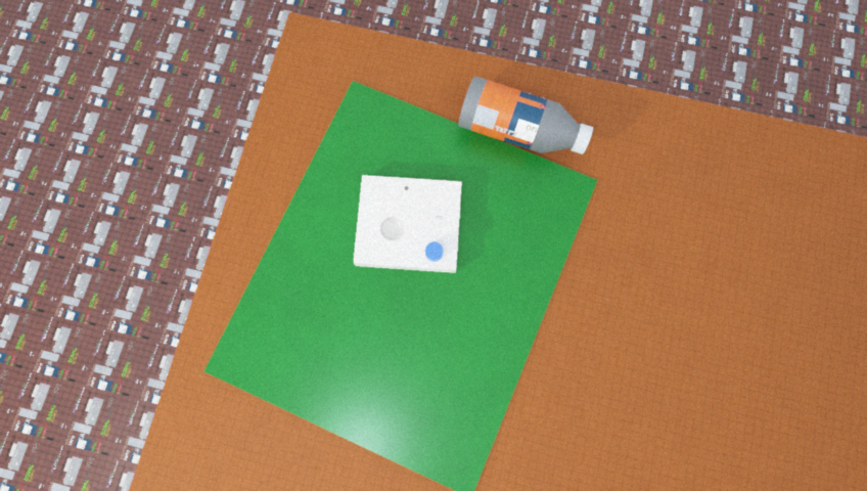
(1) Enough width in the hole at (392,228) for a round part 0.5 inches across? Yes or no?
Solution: Yes
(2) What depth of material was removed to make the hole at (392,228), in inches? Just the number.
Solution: 0.4
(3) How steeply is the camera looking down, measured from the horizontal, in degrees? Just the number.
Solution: 79
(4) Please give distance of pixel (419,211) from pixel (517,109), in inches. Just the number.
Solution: 5.8
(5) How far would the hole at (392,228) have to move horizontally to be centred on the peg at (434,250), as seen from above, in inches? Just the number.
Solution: 2.0
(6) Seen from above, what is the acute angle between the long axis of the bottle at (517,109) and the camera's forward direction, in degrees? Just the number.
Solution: 68
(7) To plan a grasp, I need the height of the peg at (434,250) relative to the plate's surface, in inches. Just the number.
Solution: 0.6
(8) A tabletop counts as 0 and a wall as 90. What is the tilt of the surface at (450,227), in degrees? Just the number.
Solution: 0
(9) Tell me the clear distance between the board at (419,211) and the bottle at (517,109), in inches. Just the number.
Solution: 2.3
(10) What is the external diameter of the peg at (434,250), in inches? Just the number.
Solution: 0.7
